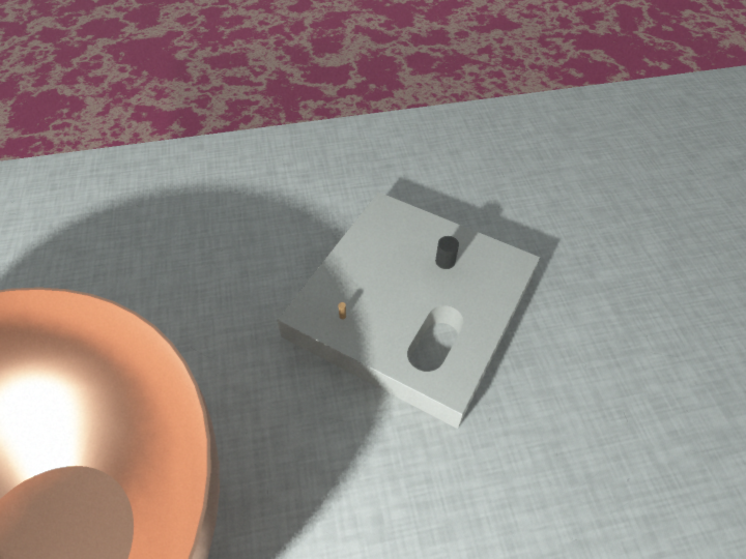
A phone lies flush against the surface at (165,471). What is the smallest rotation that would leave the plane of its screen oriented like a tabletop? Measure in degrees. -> 40
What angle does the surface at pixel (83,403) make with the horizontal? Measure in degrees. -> 40
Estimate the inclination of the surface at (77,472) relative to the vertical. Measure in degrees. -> 90
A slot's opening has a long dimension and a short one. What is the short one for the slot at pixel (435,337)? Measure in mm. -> 29
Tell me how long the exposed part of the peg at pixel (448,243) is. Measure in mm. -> 23
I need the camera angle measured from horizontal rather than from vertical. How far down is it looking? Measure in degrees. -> 54
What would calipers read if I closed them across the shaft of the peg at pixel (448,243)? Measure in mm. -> 17
